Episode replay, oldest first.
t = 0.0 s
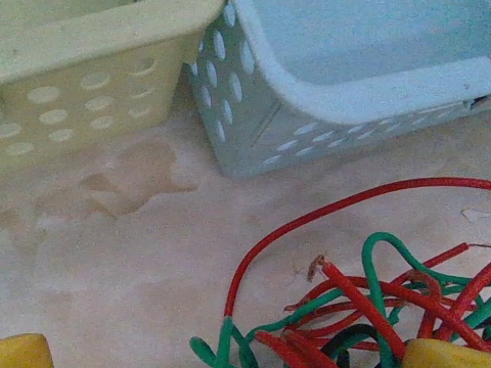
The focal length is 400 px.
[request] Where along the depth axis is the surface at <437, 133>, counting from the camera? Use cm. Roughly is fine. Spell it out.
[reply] twenty-one centimetres
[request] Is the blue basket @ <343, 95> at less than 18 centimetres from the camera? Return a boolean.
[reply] true
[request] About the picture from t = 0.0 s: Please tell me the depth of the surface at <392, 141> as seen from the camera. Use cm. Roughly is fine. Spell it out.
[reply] twenty centimetres
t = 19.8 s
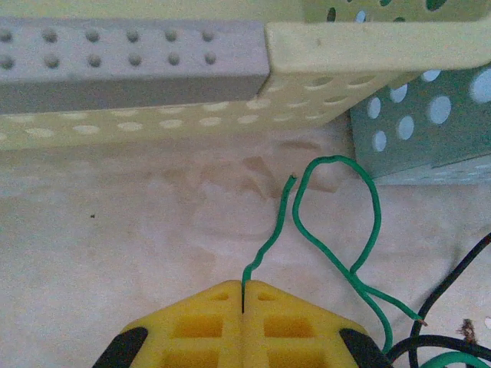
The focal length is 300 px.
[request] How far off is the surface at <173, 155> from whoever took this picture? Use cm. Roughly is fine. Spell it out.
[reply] thirteen centimetres
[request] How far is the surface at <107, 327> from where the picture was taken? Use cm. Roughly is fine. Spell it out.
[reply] eleven centimetres
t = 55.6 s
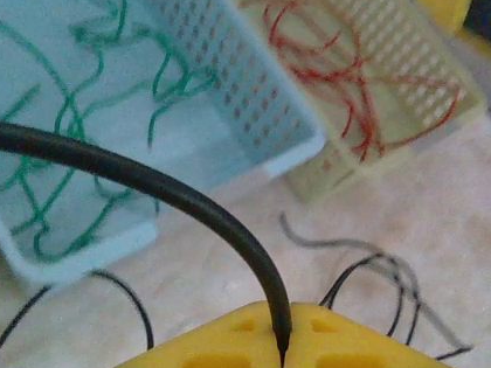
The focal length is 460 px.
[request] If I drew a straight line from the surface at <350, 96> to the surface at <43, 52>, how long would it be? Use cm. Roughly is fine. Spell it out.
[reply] twenty-nine centimetres
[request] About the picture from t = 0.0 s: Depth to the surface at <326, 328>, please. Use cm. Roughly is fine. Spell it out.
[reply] fifteen centimetres
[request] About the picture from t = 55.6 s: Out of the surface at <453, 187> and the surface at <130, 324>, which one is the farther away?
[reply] the surface at <453, 187>
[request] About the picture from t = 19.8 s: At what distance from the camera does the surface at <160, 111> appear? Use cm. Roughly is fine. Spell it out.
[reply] ten centimetres
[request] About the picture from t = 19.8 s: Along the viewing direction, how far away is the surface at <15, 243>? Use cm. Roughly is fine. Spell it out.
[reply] eleven centimetres
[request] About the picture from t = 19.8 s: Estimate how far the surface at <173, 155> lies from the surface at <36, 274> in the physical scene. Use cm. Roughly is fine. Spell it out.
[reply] seven centimetres
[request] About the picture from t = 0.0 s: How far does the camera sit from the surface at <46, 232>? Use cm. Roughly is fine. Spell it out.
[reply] fifteen centimetres
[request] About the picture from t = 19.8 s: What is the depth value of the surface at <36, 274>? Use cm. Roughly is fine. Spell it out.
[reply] eleven centimetres
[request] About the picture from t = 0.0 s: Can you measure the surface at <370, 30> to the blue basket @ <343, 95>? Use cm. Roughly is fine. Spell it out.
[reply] fourteen centimetres
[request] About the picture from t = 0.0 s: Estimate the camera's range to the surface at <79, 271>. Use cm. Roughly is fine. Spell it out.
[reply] fifteen centimetres
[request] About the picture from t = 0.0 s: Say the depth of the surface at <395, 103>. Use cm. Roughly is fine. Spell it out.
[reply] ten centimetres
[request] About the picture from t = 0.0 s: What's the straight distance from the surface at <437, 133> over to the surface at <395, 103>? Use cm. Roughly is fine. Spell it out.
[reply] thirteen centimetres
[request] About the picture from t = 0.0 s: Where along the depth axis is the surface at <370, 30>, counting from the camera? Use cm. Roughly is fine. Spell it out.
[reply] twenty-two centimetres
